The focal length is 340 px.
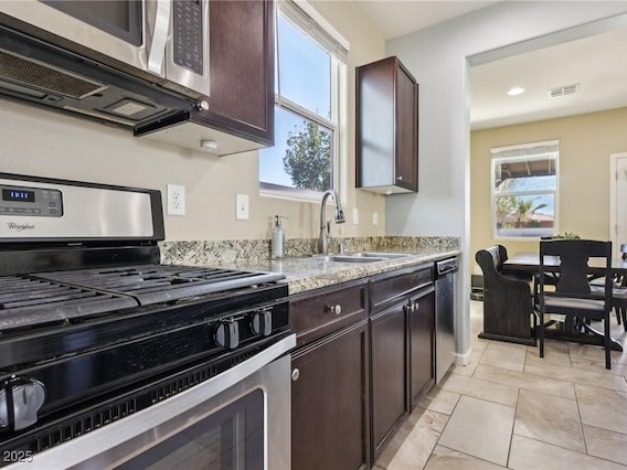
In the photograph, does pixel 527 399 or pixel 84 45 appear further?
pixel 527 399

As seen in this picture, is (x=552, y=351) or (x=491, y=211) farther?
(x=491, y=211)

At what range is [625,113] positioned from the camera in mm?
4450

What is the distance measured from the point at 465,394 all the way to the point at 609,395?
906 millimetres

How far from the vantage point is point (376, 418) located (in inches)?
56.8

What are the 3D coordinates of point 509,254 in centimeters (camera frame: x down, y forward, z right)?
(30, 518, 303)

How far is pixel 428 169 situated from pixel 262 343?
2.39 metres

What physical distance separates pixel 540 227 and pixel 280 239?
15.8 feet

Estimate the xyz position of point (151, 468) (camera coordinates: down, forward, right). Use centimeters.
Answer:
(42, 62, -29)

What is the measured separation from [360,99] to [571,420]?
97.0 inches

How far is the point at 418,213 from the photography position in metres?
2.86

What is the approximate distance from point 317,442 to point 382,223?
215 centimetres

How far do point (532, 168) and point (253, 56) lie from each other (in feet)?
17.1

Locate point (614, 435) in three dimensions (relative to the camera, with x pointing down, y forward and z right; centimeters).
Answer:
(104, 172, 156)

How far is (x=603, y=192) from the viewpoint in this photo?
4.57 meters

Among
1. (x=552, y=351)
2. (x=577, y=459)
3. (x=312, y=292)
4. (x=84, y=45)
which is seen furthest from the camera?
(x=552, y=351)

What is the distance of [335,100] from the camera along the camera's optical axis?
2.51 meters

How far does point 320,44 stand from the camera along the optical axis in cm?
225

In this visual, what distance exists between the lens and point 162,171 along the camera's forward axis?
4.30ft

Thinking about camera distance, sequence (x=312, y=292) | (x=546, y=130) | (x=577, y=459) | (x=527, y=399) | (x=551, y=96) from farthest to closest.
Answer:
(x=546, y=130) → (x=551, y=96) → (x=527, y=399) → (x=577, y=459) → (x=312, y=292)

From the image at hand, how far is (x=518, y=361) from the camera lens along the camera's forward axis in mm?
2701

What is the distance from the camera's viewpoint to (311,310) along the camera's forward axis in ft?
3.58

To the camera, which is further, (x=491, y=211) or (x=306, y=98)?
(x=491, y=211)
